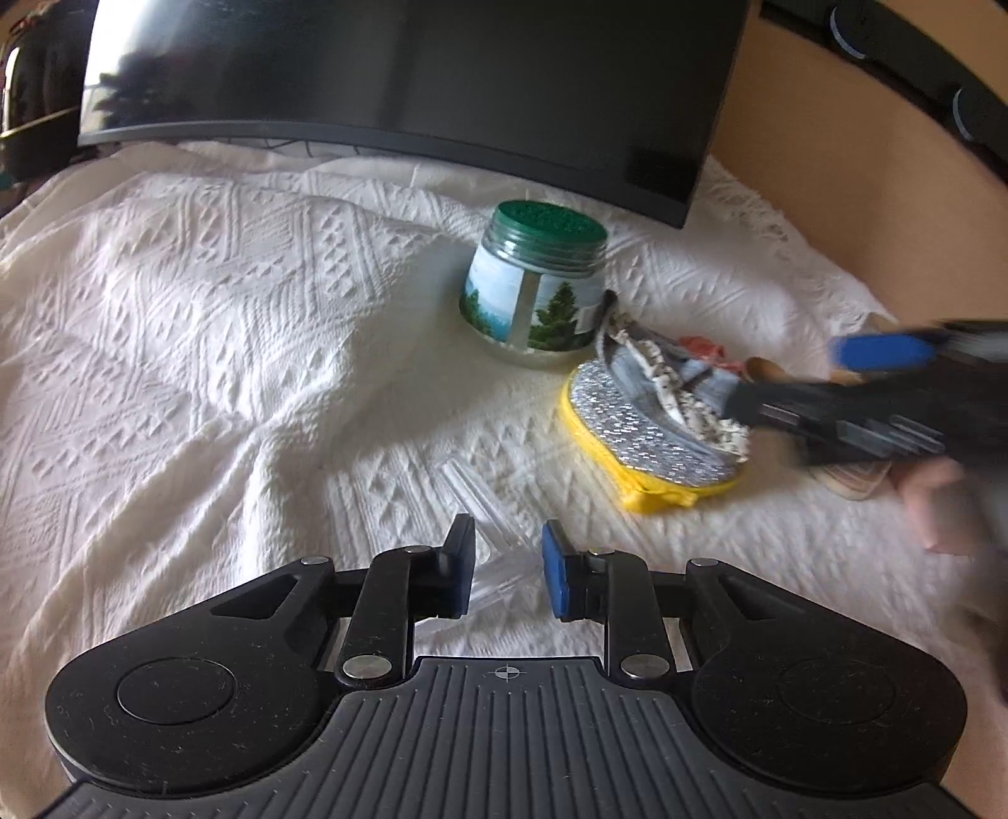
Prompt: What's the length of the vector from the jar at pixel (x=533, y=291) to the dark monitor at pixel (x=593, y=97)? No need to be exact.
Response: about 15 centimeters

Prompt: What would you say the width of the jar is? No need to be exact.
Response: about 8 centimeters

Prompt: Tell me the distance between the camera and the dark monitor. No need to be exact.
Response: about 25 centimeters

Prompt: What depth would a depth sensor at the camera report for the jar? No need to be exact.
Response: about 23 centimeters

